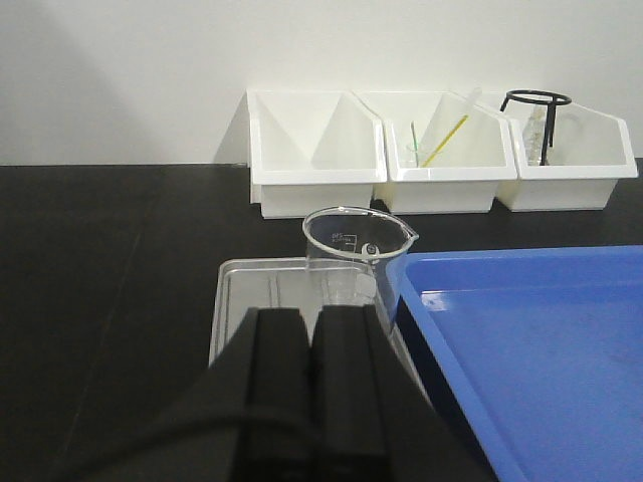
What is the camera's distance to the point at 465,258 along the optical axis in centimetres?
44.9

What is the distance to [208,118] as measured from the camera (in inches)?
28.68

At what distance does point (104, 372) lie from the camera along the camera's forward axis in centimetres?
35.0

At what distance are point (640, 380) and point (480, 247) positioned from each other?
0.677 feet

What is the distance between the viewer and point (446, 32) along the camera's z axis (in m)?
0.729

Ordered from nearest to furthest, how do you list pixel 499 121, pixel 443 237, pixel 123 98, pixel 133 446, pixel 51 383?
pixel 133 446, pixel 51 383, pixel 443 237, pixel 499 121, pixel 123 98

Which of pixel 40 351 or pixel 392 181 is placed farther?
pixel 392 181

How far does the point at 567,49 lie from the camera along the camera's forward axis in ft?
2.519

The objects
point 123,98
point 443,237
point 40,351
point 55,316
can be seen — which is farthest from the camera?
point 123,98

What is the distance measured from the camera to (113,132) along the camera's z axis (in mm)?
718

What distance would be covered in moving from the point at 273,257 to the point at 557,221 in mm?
358

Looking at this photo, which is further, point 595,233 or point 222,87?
point 222,87

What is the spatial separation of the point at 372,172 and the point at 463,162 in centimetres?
17.6

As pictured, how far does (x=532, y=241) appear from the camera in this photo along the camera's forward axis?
0.559 meters

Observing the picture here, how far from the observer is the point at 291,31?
2.281 feet

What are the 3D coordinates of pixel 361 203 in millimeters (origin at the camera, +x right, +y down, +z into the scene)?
(60, -20, 590)

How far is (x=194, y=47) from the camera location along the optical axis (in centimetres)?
68.5

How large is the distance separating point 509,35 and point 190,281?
60.1cm

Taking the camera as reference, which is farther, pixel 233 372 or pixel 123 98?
pixel 123 98

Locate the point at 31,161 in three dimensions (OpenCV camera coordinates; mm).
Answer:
(-403, -85, 718)

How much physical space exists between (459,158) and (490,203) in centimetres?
8.9

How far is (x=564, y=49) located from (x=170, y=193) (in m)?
0.628

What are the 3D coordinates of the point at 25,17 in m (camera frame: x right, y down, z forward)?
(-0.368, -0.262, 0.641)
